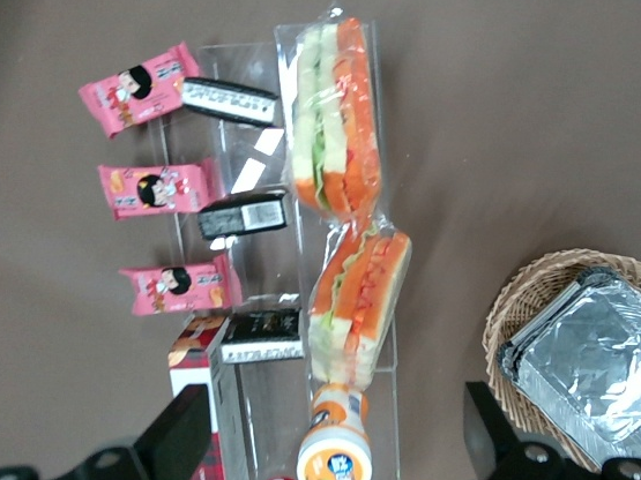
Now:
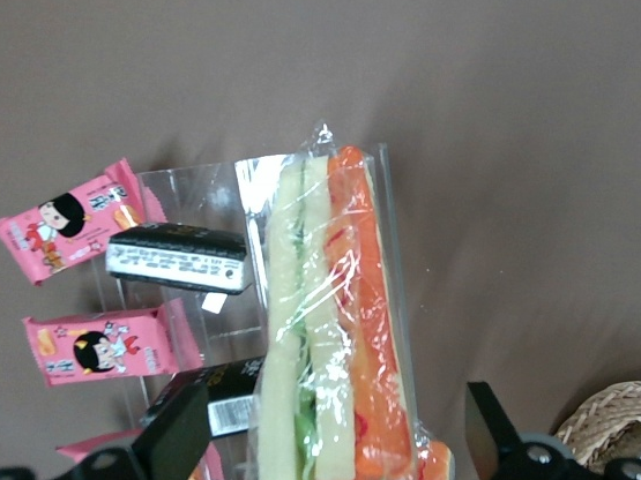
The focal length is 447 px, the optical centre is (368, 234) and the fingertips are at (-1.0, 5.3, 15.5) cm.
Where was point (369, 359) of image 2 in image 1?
[356, 123]
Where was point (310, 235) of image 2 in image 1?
[324, 62]
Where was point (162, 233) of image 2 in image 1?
[218, 81]
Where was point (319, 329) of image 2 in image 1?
[328, 109]
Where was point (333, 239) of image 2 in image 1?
[338, 64]
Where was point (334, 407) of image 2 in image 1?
[335, 142]
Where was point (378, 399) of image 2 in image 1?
[361, 142]
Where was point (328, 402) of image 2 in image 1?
[332, 139]
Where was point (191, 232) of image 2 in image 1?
[238, 83]
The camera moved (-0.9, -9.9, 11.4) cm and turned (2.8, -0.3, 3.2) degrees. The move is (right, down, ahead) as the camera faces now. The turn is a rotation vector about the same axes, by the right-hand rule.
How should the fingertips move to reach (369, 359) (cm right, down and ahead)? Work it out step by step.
In image 1: (356, 123)
Lens distortion: small
With the camera's turn undone = (356, 123) rotated by (-2.8, 0.3, -3.2) degrees = (353, 147)
Disparity in y = 147 - 359 = -212 px
Pixels from centre = 147 - 234 = -87 px
Depth = (focal length * move down - pixels from centre * move ahead) / disparity = (447 * (-9.9) - (-87) * 11.4) / (-212) = (-4425.3 - (-991.8)) / (-212) = -3433.5 / (-212) = 16.2 cm
Right of the camera = (x - centre x) * depth / focal length = (369 - 368) * 16.2 / 447 = 0.0 cm
Down from the camera = (y - centre y) * depth / focal length = (359 - 234) * 16.2 / 447 = 4.5 cm
From the fingertips = (right, down, depth) - fingertips = (0.0, 4.5, 16.2) - (-1.0, 5.3, 15.5) = (1.0, -0.8, 0.7) cm
Would the fingertips close on that exact spot? maybe
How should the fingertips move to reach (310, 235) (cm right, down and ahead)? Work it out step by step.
In image 1: (324, 62)
Lens distortion: small
With the camera's turn undone = (324, 62) rotated by (-2.8, 0.3, -3.2) degrees = (318, 89)
Disparity in y = 89 - 235 = -146 px
Pixels from centre = 89 - 234 = -145 px
Depth = (focal length * move down - pixels from centre * move ahead) / disparity = (447 * (-9.9) - (-145) * 11.4) / (-146) = (-4425.3 - (-1653)) / (-146) = -2772.3 / (-146) = 19.0 cm
Right of the camera = (x - centre x) * depth / focal length = (310 - 368) * 19.0 / 447 = -2.5 cm
Down from the camera = (y - centre y) * depth / focal length = (235 - 234) * 19.0 / 447 = 0.0 cm
From the fingertips = (right, down, depth) - fingertips = (-2.5, 0.0, 19.0) - (-1.0, 5.3, 15.5) = (-1.5, -5.3, 3.5) cm
Would the fingertips close on that exact spot? no
